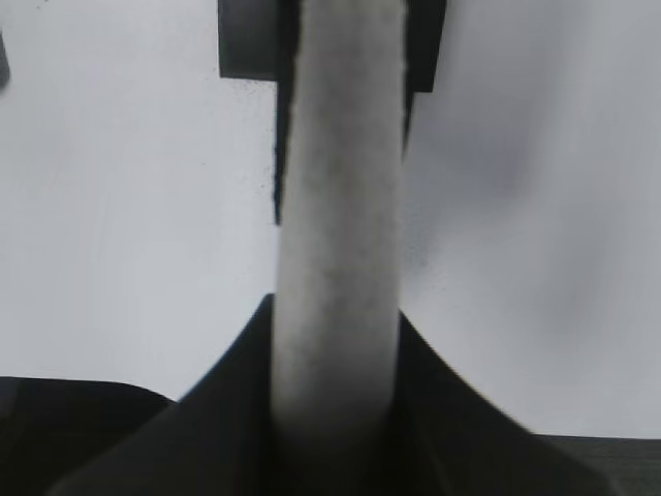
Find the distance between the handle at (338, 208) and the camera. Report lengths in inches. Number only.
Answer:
2.9
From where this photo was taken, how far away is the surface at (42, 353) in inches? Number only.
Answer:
10.1
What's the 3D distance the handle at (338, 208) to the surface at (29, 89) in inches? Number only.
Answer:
6.7
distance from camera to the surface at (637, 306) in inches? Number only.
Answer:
9.7
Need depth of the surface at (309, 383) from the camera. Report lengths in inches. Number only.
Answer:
3.1
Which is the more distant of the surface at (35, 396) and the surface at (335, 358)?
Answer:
surface at (35, 396)
